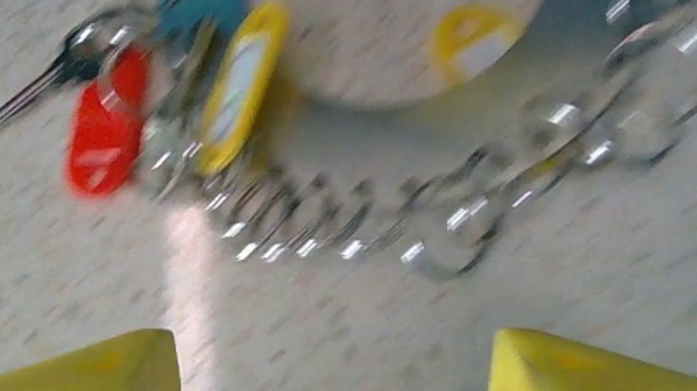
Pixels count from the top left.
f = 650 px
1. Is the yellow-tagged key seen at (234, 102) the wrong answer to 'which is more to the right in this image, the yellow-tagged key seen at (234, 102) or the red-tagged key seen at (107, 132)?'
no
2. If I put my fingers on the left side of the yellow-tagged key seen at (234, 102), from the camera's view, are they between the yellow-tagged key seen at (234, 102) and the red-tagged key seen at (107, 132)?
yes
